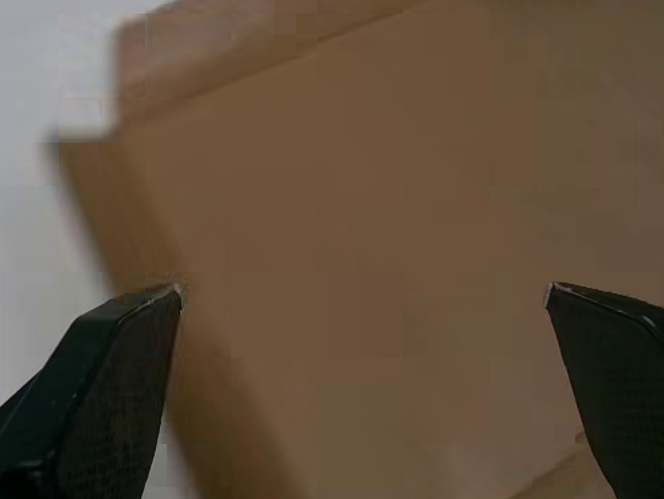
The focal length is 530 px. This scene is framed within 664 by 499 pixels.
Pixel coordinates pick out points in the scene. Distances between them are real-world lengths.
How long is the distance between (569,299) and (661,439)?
29 millimetres

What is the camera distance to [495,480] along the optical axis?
17.3cm

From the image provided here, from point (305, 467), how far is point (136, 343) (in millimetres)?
119

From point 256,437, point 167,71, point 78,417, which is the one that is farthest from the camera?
point 167,71

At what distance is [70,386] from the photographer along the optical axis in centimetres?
6.1

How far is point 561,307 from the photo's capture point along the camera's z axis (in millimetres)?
97

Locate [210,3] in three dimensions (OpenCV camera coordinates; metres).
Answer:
(-0.057, -0.115, 0.247)

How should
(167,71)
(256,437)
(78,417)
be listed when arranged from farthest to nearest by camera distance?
(167,71), (256,437), (78,417)

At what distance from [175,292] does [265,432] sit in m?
0.100

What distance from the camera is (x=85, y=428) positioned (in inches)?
2.38

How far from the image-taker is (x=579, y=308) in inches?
3.54

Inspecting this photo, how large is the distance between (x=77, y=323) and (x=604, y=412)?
0.265 ft

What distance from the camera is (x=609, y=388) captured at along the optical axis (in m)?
0.082

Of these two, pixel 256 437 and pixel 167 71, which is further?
pixel 167 71

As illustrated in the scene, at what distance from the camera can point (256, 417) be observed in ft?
0.599

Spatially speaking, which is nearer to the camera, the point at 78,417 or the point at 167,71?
the point at 78,417

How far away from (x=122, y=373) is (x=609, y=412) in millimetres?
73

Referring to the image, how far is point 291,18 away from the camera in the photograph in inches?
10.20

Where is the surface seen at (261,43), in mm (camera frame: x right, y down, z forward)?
(-34, -100, 257)

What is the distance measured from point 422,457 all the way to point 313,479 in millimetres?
37

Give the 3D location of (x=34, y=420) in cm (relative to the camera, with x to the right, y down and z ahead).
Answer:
(-3.3, 1.9, 5.8)

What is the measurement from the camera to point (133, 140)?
0.236 metres
